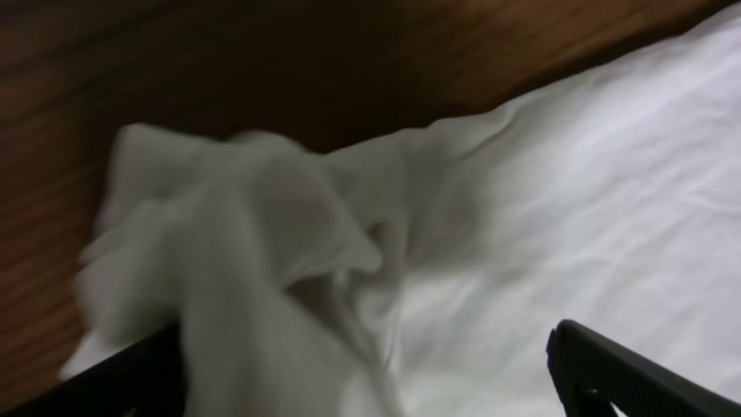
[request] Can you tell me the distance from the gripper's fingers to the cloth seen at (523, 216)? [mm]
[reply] 66
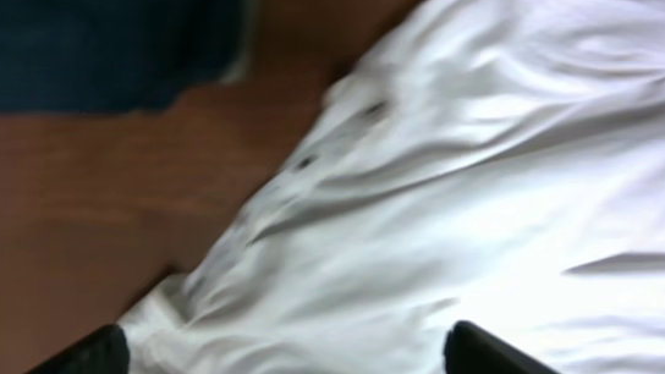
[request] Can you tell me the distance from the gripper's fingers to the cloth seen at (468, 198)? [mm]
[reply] 213
